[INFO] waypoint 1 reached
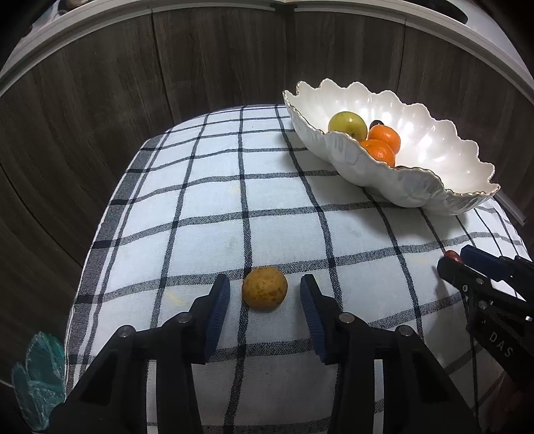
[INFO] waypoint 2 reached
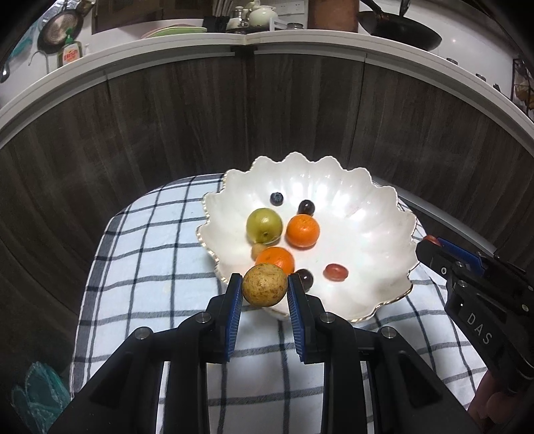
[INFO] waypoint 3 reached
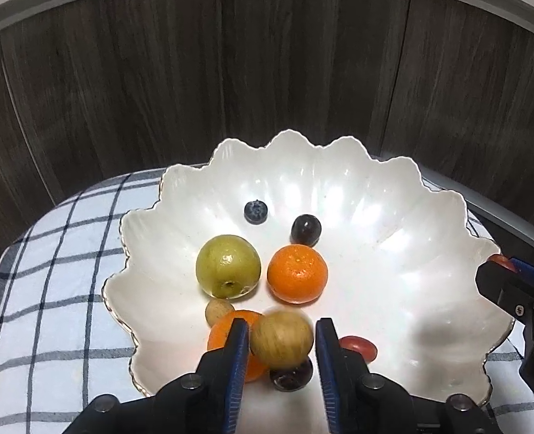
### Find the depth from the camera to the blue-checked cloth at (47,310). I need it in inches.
about 8.3 inches

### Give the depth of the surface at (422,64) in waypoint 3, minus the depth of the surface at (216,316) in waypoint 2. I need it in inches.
11.5 inches

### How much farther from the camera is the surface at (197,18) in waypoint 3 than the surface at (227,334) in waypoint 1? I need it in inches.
15.2 inches

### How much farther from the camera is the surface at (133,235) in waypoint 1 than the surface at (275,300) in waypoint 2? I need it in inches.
1.8 inches

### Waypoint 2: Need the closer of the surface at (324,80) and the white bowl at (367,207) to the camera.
the white bowl at (367,207)

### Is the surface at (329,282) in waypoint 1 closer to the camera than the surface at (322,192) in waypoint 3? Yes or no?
yes

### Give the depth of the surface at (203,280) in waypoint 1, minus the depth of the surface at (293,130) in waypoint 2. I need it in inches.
-18.1 inches

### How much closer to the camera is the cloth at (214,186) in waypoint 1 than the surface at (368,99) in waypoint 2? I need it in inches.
7.9 inches

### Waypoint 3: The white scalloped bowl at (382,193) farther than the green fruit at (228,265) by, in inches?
about 3.0 inches

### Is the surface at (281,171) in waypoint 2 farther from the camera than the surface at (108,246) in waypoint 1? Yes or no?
yes

